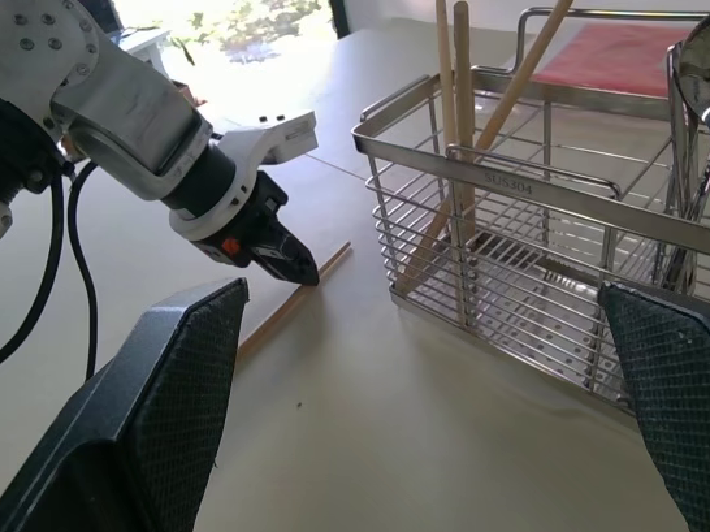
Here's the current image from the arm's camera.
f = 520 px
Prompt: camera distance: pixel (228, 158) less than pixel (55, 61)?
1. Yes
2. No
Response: 2

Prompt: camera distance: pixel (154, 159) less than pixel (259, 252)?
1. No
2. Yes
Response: 2

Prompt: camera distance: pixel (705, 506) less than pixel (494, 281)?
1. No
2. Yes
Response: 2

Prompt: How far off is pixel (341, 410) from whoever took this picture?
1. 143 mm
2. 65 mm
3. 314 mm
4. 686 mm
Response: 3

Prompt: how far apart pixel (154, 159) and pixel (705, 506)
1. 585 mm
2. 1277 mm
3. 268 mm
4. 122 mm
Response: 3

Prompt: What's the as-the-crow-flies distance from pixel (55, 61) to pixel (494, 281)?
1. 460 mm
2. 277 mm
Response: 2

